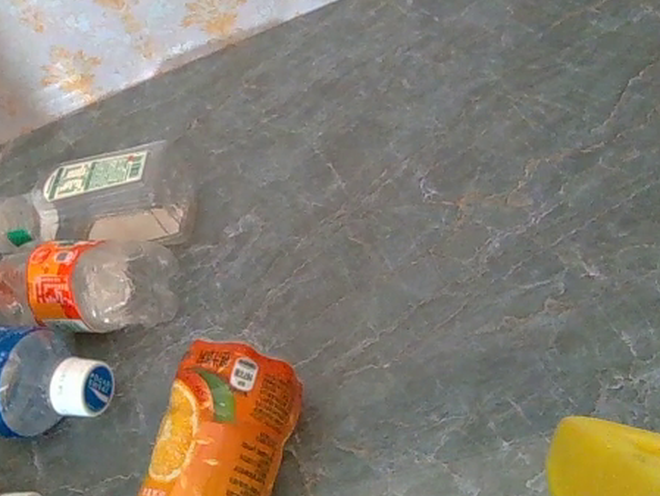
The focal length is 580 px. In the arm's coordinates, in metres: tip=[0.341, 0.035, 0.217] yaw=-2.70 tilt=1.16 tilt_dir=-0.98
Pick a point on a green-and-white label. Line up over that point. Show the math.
Green-and-white label: at (103, 174)
Spot straight below the gripper: below the picture
Offset right in the picture ≈ -0.159 m
Offset up in the picture ≈ 0.239 m
Picture right, in the arm's axes = (cos(yaw), sin(yaw)) = (cos(-2.70), sin(-2.70)) = (-0.904, -0.427)
Picture up, in the arm's axes = (-sin(yaw), cos(yaw)) = (0.427, -0.904)
Move = offset right × picture right + offset up × picture up = -0.159 × (-0.904, -0.427) + 0.239 × (0.427, -0.904) = (0.246, -0.148) m
Goal = tip + move = (0.341, 0.035) + (0.246, -0.148) = (0.587, -0.113) m
Distance to move = √(0.246² + (-0.148)²) = 0.287 m
Lined up already (within 0.02 m)? 0.287 ≥ 0.02, so no
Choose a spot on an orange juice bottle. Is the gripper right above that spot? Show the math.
Orange juice bottle: at (212, 470)
Spot straight below the gripper: below the picture
Offset right in the picture ≈ -0.073 m
Offset up in the picture ≈ 0.042 m
Picture right, in the arm's axes = (cos(yaw), sin(yaw)) = (cos(-2.70), sin(-2.70)) = (-0.904, -0.427)
Picture up, in the arm's axes = (-sin(yaw), cos(yaw)) = (0.427, -0.904)
Move = offset right × picture right + offset up × picture up = -0.073 × (-0.904, -0.427) + 0.042 × (0.427, -0.904) = (0.084, -0.007) m
Goal = tip + move = (0.341, 0.035) + (0.084, -0.007) = (0.425, 0.028) m
Distance to move = √(0.084² + (-0.007)²) = 0.084 m
Lined up (within 0.02 m)? 0.084 ≥ 0.02, so no
